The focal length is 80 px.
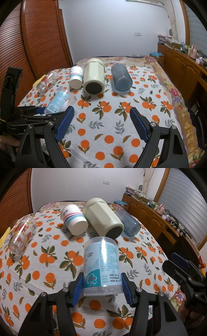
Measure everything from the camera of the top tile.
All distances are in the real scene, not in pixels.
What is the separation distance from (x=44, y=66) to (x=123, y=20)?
1982mm

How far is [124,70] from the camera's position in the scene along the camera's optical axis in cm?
27.2

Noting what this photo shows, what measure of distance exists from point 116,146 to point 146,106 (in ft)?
0.471

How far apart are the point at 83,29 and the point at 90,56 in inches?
32.89

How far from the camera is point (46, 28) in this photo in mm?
700

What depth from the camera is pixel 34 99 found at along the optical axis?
0.277 meters

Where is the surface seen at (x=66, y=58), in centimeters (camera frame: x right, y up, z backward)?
(-64.7, 45.7, -129.0)

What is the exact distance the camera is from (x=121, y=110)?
0.214 metres

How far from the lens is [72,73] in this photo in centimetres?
30.8

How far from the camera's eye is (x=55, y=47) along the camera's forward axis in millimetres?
973

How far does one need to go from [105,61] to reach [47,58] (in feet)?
2.915

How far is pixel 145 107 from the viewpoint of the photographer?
21.0 cm

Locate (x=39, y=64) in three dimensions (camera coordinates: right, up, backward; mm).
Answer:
(-766, 237, -721)

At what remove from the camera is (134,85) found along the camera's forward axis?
0.296 meters

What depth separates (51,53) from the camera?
927mm

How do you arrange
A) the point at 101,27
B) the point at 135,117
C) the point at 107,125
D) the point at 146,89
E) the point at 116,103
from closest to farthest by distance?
the point at 135,117 < the point at 107,125 < the point at 116,103 < the point at 146,89 < the point at 101,27

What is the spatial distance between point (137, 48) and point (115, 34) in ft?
2.264

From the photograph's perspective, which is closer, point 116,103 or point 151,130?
point 151,130

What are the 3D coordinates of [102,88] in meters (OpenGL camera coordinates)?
(-0.002, -0.016, -0.259)

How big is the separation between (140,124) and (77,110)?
0.643 ft

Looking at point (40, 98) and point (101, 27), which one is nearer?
point (40, 98)

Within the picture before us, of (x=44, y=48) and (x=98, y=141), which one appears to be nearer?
(x=98, y=141)

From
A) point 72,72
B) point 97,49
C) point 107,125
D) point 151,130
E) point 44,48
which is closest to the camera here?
point 151,130
